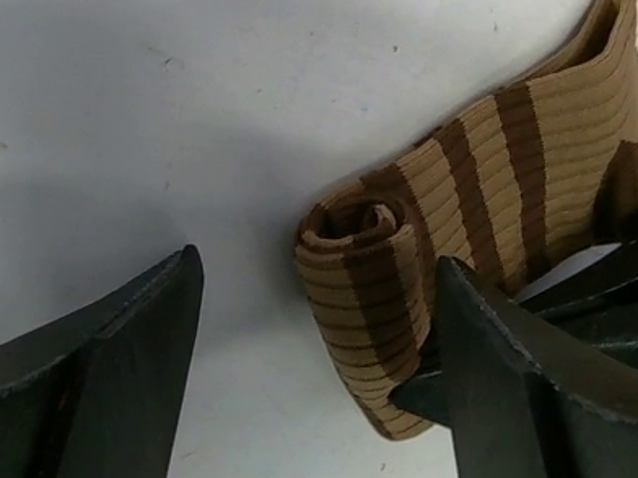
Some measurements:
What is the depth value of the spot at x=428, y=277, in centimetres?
18.2 cm
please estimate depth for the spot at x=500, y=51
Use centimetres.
17.8 cm
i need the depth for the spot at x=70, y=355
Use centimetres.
8.7 cm
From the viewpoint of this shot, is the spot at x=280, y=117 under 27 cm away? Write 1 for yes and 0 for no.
1
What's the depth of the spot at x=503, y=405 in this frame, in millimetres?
87 mm
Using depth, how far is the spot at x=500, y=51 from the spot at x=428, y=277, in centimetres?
6.8 cm
